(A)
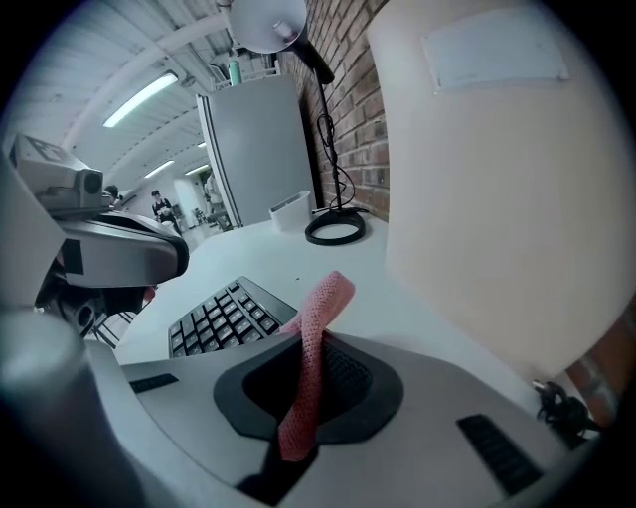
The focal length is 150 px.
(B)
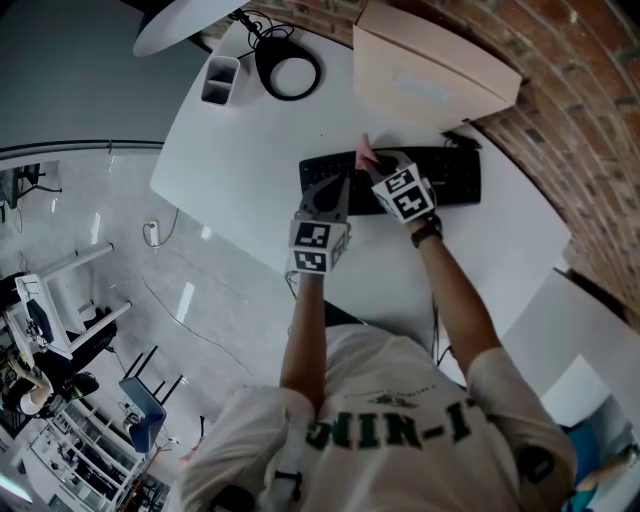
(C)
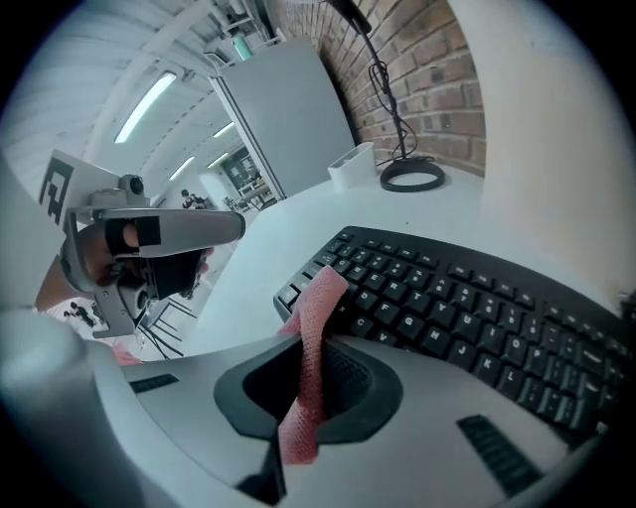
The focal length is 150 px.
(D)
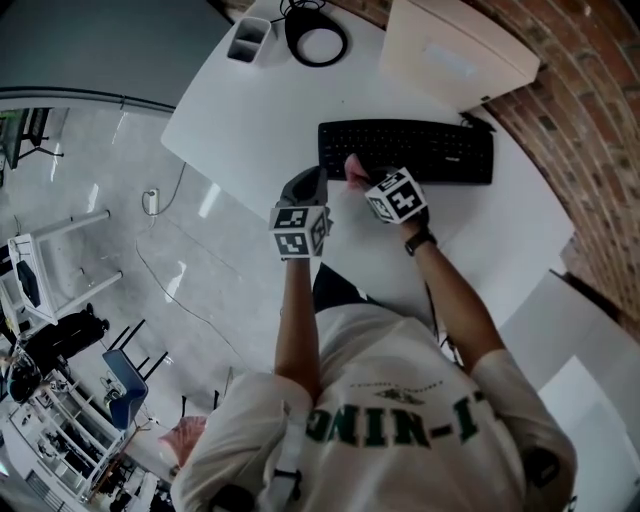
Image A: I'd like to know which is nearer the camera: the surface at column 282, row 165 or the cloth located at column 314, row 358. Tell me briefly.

The closer one is the cloth located at column 314, row 358.

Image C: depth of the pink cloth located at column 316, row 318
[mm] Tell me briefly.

It's roughly 98 mm from the lens.

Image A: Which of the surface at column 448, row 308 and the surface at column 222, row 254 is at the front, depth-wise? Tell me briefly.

The surface at column 448, row 308 is closest.

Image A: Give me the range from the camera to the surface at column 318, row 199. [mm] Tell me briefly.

1006 mm or so.

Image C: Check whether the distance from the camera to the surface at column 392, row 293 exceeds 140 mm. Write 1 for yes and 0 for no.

0

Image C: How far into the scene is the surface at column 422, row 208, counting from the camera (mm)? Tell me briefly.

Depth: 197 mm.

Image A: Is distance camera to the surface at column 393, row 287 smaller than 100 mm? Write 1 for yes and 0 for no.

0

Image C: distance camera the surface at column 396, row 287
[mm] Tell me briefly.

Roughly 107 mm from the viewpoint.

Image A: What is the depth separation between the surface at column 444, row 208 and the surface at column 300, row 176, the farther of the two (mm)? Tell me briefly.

The gap is 692 mm.

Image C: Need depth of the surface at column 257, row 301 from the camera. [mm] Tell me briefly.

Looks like 196 mm.

